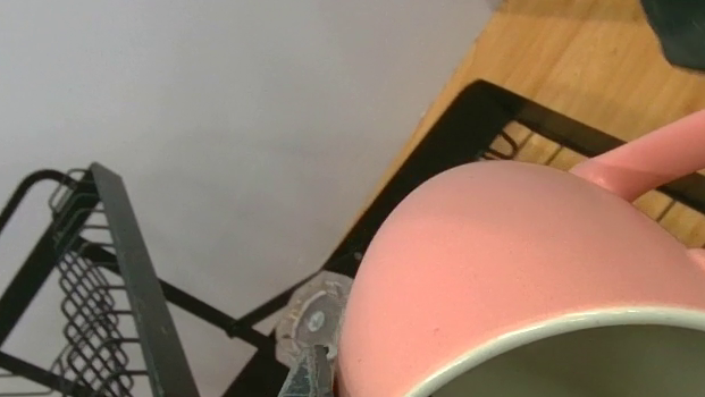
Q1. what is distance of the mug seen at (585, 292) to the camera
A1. about 0.096 m

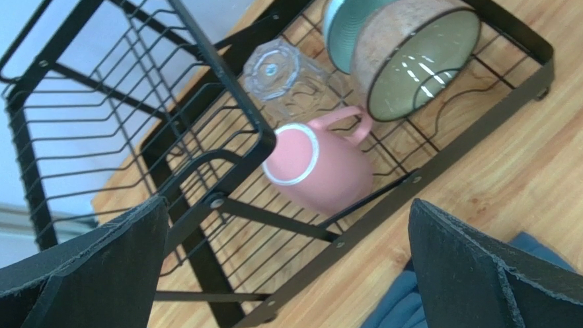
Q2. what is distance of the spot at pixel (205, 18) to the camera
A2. about 0.606 m

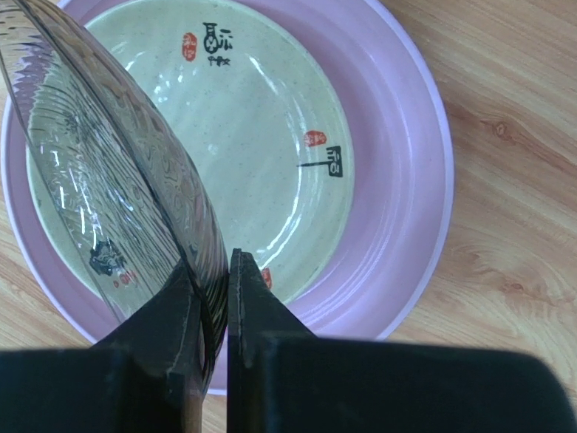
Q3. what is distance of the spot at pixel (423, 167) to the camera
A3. about 0.198 m

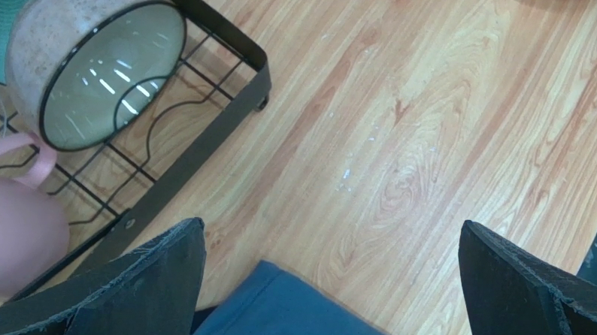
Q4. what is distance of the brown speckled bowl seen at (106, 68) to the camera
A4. about 0.363 m

